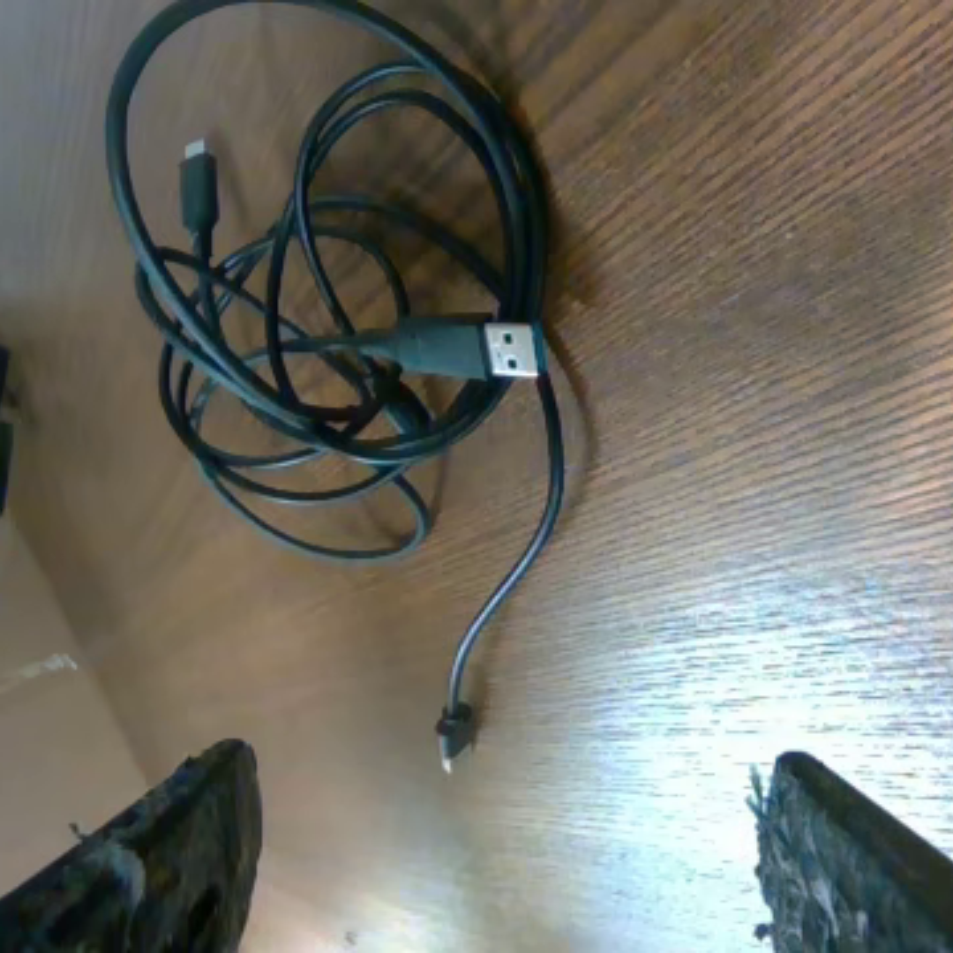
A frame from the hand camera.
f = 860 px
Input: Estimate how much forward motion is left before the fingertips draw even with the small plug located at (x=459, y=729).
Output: 0.164 m.
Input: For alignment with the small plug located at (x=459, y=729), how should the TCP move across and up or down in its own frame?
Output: 0.022 m to the left, 0.134 m down.
